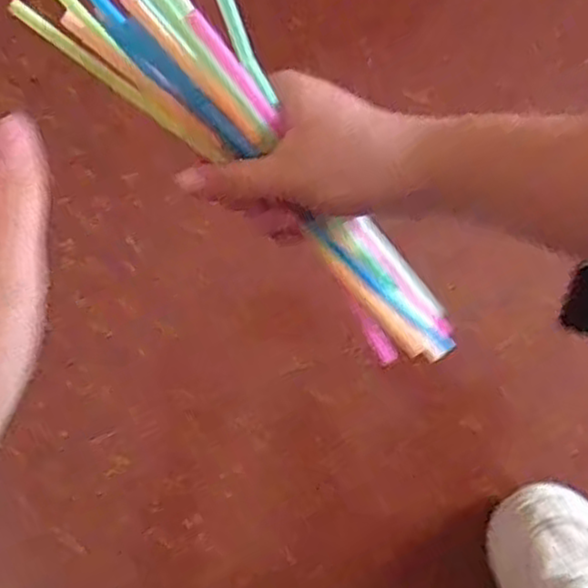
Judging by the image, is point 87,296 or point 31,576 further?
point 87,296

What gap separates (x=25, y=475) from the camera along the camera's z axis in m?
0.563

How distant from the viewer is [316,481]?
0.626 meters

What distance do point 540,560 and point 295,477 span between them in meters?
0.209

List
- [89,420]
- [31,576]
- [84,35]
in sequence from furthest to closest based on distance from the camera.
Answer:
[89,420] → [31,576] → [84,35]

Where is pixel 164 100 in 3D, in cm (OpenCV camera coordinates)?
(-6.2, -9.2, 34.7)

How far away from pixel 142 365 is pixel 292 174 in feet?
1.079

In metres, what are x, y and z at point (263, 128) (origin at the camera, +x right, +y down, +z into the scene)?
(-0.014, -0.078, 0.347)

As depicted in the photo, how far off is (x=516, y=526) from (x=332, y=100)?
37.8 cm

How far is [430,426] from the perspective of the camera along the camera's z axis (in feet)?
2.049

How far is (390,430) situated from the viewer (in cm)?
62.7

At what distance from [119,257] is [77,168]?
0.083 meters

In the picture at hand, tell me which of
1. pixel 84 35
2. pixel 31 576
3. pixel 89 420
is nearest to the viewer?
pixel 84 35

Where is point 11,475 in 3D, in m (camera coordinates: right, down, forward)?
(-0.222, 0.142, 0.558)

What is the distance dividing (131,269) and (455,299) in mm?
281

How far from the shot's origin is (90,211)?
2.072ft

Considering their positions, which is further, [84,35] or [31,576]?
[31,576]

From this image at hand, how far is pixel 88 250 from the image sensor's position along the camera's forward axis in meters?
0.626

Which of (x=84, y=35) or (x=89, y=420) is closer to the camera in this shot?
(x=84, y=35)

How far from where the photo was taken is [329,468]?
62.7 centimetres

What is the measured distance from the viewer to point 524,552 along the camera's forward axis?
1.805 ft

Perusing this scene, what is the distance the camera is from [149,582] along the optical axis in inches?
22.50

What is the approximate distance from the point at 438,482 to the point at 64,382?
1.083ft
